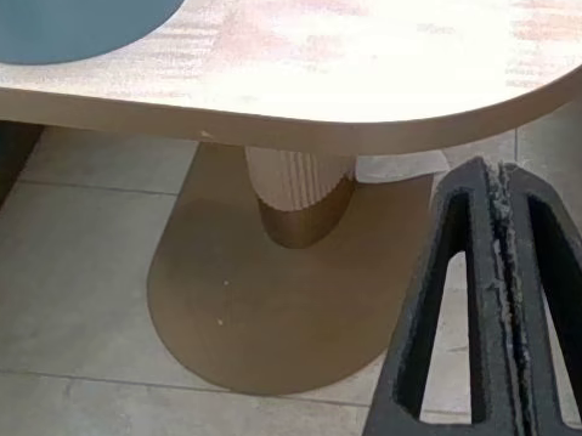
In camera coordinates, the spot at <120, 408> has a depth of 1.07 meters.
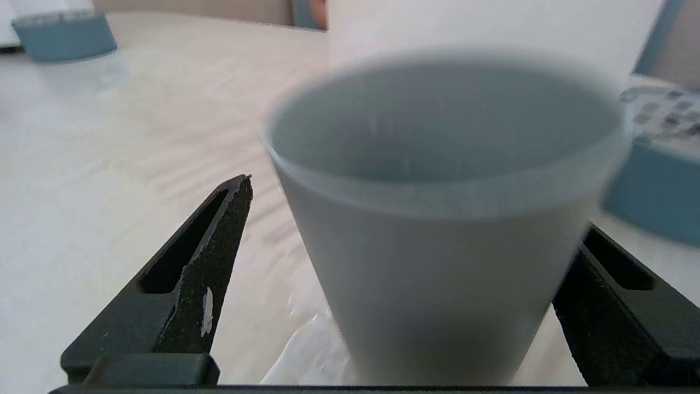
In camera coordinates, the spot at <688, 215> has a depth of 0.20 meters.
